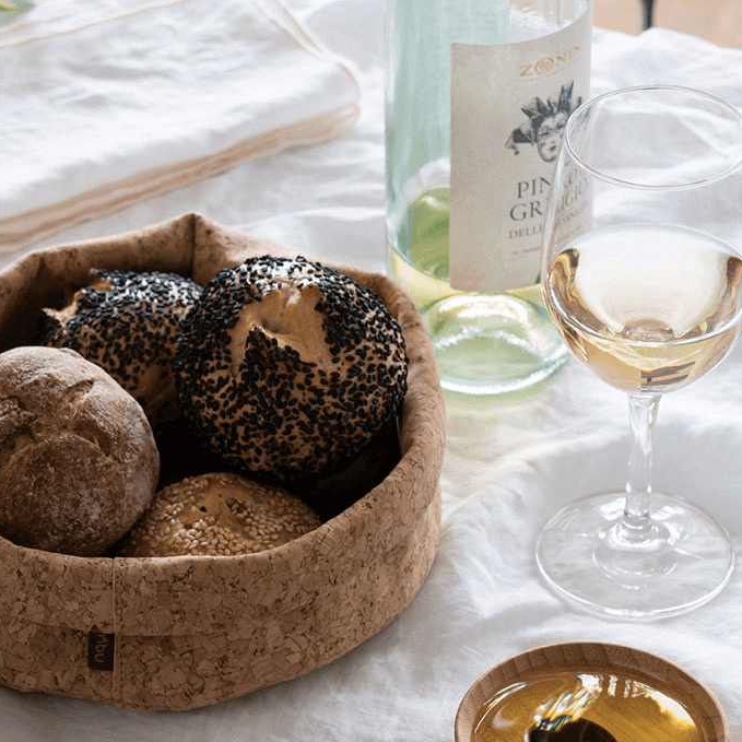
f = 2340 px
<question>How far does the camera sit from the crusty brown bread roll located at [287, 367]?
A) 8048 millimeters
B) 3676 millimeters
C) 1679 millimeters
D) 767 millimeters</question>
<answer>D) 767 millimeters</answer>
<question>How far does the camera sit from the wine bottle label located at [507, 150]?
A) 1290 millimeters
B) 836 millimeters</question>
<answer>B) 836 millimeters</answer>
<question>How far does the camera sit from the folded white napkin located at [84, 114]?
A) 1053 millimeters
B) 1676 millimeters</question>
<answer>A) 1053 millimeters</answer>
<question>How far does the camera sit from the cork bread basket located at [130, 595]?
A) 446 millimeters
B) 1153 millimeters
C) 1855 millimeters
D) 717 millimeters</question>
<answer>D) 717 millimeters</answer>
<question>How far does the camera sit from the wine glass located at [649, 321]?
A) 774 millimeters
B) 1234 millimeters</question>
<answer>A) 774 millimeters</answer>
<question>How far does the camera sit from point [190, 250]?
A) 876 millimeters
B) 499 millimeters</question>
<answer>A) 876 millimeters</answer>
